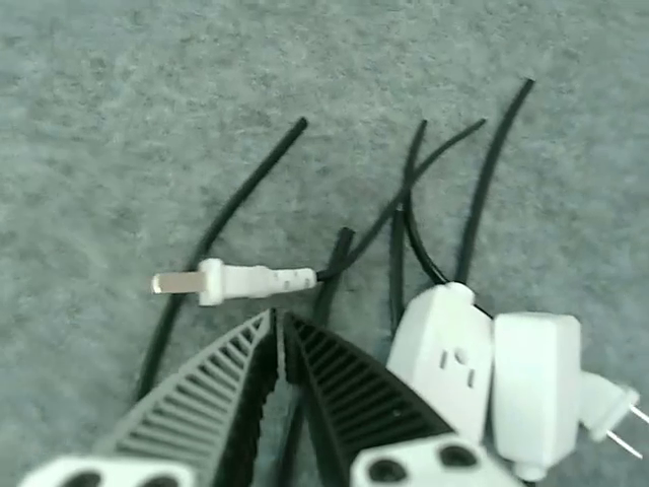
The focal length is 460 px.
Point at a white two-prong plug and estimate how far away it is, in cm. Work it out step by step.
Position in the image: (244, 281)
Opposite edges: (151, 282), (316, 282)
Size in the image = 316 − 151 = 165 px
Physical size ≈ 5.6 cm
Depth = focal length × physical size / size in the image = 460 × 5.6 / 165 = 15.6 cm
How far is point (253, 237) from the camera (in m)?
0.178
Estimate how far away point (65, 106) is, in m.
0.178
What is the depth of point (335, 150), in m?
0.206
